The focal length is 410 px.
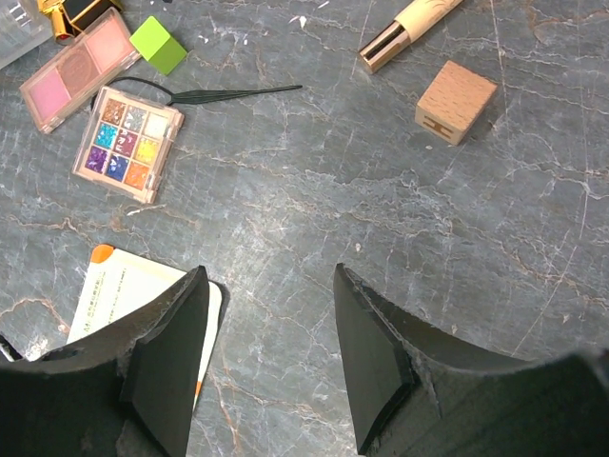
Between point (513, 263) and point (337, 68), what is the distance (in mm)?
162

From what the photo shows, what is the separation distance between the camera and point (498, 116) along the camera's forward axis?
0.819 ft

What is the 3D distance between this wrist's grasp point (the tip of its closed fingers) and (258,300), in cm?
12.8

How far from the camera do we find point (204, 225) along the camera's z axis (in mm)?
285

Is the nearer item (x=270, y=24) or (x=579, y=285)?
(x=579, y=285)

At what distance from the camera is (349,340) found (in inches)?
4.69

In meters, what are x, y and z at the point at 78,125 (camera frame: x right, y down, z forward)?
(-0.182, -0.083, 0.317)

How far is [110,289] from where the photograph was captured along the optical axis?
0.294 m

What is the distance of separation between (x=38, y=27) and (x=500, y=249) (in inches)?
14.53

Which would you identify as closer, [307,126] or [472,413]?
[472,413]

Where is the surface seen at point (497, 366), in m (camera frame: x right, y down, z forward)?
(0.029, 0.021, 0.064)

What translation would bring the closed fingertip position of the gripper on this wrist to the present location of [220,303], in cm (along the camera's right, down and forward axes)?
(-4.5, 3.3, 12.6)

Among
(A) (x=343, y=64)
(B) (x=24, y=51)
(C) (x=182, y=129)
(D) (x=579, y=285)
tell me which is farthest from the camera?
(B) (x=24, y=51)

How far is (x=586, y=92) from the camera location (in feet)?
0.790

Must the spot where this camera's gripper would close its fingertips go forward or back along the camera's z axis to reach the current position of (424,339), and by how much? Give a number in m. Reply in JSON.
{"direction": "back", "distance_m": 0.065}

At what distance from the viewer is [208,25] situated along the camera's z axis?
0.297m

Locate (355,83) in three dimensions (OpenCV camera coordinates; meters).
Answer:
(0.033, -0.094, 0.270)

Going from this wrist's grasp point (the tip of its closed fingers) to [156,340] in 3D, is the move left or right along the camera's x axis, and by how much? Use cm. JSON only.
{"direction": "left", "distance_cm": 1.8}

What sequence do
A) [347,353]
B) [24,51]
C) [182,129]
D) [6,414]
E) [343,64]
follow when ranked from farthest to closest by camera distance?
[24,51]
[182,129]
[343,64]
[347,353]
[6,414]

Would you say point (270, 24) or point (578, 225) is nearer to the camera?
point (578, 225)

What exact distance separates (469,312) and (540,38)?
0.165m

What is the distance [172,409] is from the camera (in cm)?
9.4

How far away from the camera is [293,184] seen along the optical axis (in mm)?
274

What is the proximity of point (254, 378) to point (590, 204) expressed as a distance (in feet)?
0.731

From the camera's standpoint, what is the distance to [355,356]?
11.1cm

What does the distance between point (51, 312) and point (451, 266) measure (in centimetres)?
29.5

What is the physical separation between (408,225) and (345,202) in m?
0.041
